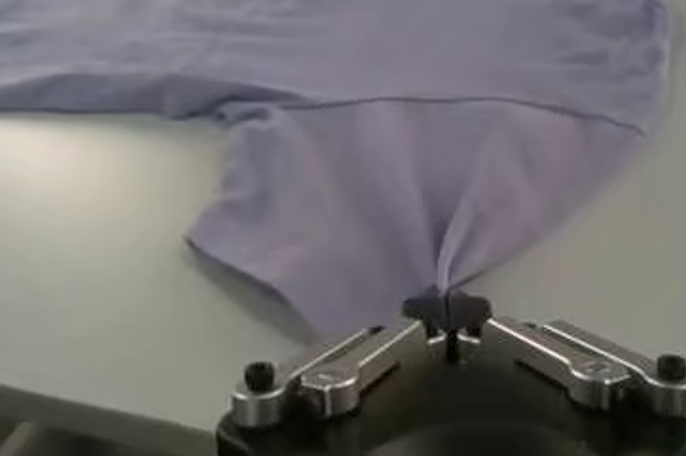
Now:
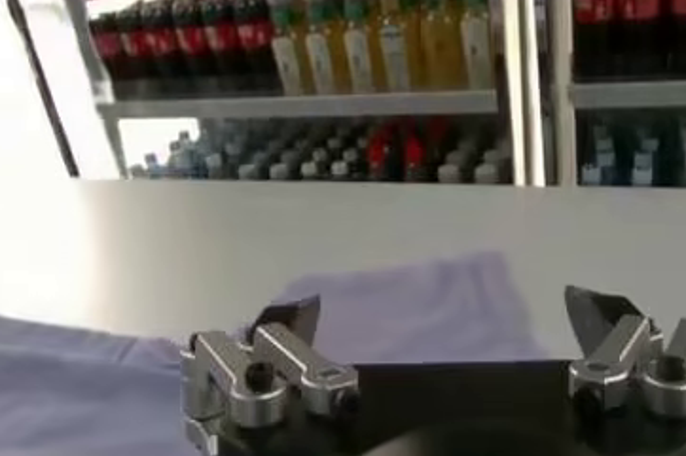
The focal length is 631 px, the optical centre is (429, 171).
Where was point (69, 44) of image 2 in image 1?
out of view
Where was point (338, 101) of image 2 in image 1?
out of view
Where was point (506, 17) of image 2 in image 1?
out of view
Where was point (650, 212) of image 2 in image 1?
out of view
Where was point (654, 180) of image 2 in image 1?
out of view
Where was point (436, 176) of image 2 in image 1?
out of view
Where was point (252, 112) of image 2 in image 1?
out of view
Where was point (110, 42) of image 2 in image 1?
out of view
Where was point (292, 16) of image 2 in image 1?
out of view
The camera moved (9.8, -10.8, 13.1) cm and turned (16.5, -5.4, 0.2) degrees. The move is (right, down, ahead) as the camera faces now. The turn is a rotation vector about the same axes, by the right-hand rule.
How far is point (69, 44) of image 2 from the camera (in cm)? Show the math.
In image 1: out of view, so can't triangulate
Depth by eye ~ 216.9 cm
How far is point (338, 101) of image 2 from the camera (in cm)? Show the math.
In image 1: out of view, so can't triangulate
Depth by eye ~ 113.5 cm
